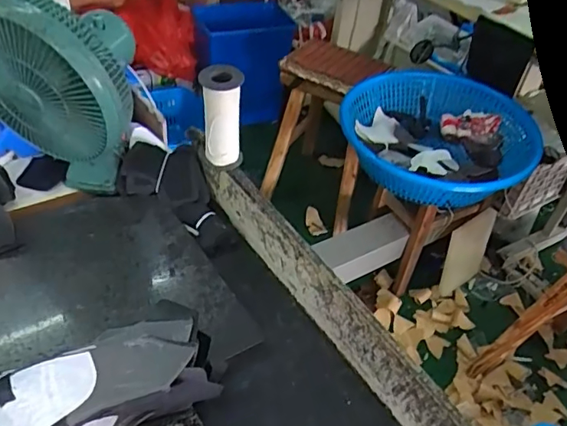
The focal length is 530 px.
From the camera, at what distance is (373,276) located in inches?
70.48

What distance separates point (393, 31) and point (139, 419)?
235.2 cm

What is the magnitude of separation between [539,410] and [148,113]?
1357 mm

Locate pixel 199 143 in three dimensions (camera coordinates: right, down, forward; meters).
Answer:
(-0.134, -0.111, 0.849)

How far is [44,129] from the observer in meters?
0.73

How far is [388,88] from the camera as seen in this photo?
166.0 centimetres

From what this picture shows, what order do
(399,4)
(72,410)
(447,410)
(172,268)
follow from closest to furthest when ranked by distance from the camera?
(72,410) → (447,410) → (172,268) → (399,4)

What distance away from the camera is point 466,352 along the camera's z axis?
1.60 m

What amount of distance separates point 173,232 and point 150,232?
3.4cm

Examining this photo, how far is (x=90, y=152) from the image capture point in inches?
30.19

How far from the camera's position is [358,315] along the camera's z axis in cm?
63.6

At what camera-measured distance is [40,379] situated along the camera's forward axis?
48.2 cm

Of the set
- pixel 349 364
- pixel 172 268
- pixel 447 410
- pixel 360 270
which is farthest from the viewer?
pixel 360 270

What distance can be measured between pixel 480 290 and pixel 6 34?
1627 millimetres

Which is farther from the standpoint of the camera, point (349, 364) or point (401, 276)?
point (401, 276)

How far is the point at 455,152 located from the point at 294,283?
3.342 ft

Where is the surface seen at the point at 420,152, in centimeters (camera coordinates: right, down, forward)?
(39.8, -17.7, 154.4)

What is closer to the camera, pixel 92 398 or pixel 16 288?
pixel 92 398

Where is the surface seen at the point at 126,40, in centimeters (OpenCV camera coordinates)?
(-25.8, -28.3, 87.3)

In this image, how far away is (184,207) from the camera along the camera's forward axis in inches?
33.91

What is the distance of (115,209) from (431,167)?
0.96 m

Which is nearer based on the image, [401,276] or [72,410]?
[72,410]

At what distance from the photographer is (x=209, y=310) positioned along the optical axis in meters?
0.70
